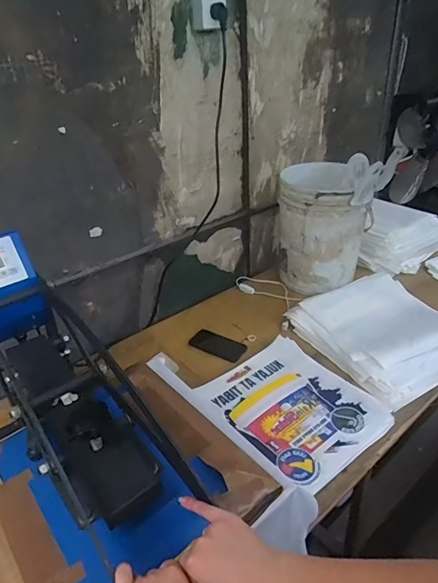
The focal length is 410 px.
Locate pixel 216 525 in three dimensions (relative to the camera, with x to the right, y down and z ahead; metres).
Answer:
(-0.003, 0.260, 0.456)

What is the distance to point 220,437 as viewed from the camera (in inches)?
27.58

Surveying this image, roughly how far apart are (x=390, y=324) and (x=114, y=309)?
0.82 meters

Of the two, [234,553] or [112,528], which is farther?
[112,528]

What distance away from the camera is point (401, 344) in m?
1.16

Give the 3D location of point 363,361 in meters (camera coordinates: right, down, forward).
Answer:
(0.373, 0.182, 1.062)

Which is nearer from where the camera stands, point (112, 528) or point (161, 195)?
point (112, 528)

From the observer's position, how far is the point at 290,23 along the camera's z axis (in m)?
1.20

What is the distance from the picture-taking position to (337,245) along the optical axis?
4.323 ft

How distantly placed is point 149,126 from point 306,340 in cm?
74.3

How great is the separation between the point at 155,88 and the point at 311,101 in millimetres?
622

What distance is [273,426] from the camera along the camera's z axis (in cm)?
93.6

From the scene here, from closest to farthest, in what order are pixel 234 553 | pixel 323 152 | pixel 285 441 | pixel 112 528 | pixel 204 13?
pixel 234 553, pixel 112 528, pixel 285 441, pixel 204 13, pixel 323 152

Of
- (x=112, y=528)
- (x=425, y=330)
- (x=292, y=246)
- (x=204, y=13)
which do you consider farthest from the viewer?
(x=292, y=246)

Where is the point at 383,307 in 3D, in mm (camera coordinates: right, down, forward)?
(501, 50, 1247)

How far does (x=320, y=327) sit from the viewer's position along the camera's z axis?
1.22 metres

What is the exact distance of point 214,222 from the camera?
4.543ft

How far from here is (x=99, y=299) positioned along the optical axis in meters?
1.20

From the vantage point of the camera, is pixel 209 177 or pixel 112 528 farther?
pixel 209 177

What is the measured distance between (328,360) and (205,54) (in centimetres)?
89.3

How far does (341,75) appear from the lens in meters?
1.46

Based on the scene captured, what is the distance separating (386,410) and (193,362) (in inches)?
20.12

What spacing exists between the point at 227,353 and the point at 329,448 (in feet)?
1.31
